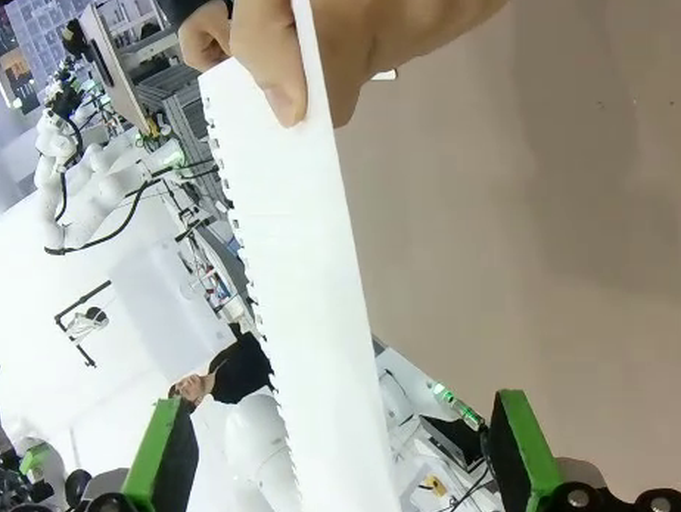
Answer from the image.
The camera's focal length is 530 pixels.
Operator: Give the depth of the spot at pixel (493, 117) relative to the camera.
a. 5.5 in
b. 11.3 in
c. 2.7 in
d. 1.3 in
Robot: b
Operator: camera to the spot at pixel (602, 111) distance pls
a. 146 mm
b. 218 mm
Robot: b
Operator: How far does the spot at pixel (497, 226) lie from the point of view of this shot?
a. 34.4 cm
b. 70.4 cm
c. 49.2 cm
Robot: a
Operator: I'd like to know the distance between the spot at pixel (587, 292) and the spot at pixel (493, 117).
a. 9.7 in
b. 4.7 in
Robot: b
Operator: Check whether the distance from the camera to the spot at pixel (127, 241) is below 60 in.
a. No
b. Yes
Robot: a
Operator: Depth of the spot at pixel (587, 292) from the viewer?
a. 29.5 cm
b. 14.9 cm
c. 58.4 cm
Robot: a
